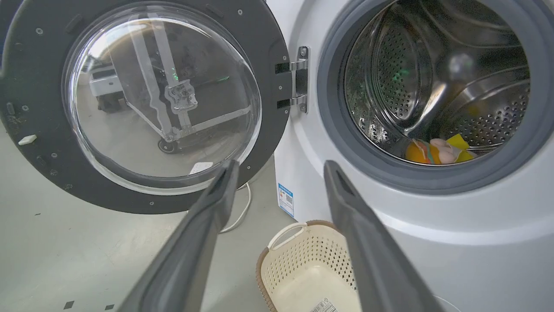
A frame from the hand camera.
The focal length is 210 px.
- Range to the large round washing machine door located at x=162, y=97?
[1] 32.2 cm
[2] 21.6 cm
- 1
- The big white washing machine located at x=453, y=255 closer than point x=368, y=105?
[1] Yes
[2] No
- 1
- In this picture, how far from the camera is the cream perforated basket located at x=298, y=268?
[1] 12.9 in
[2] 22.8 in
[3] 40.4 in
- 2
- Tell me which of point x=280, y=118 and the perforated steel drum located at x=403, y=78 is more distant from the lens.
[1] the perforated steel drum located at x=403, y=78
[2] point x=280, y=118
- 1
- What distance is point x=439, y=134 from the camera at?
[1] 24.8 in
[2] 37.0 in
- 1
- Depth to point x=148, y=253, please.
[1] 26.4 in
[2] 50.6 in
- 1
